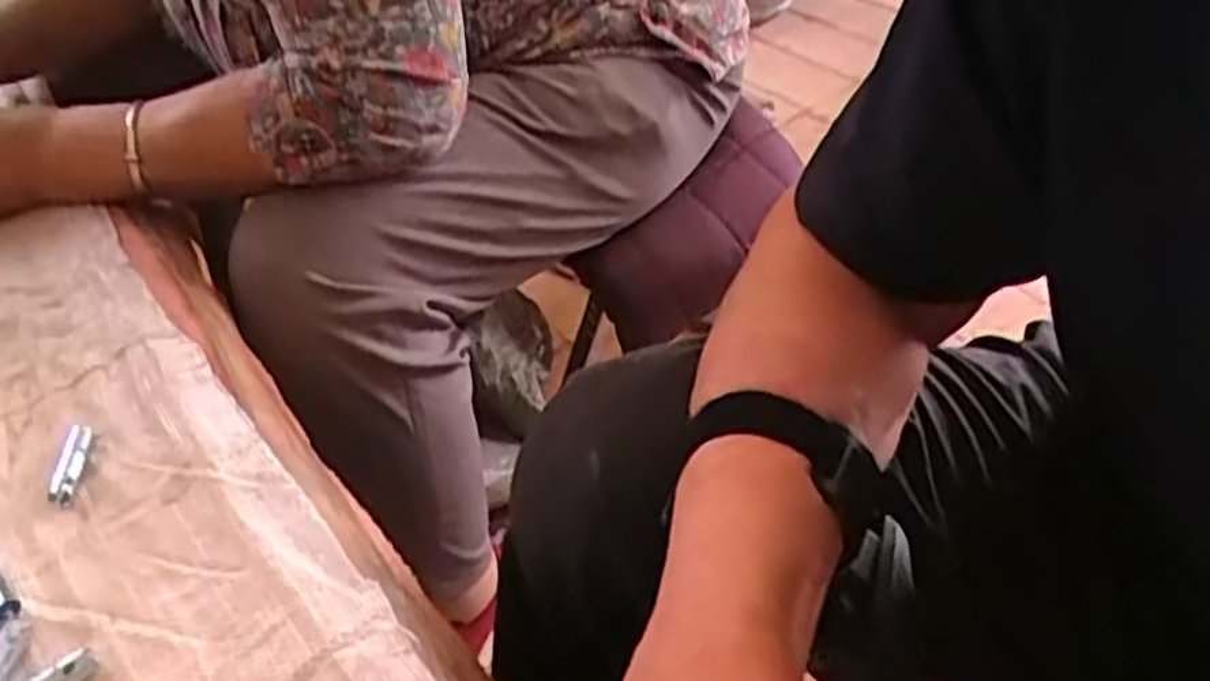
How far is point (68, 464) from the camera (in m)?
0.436
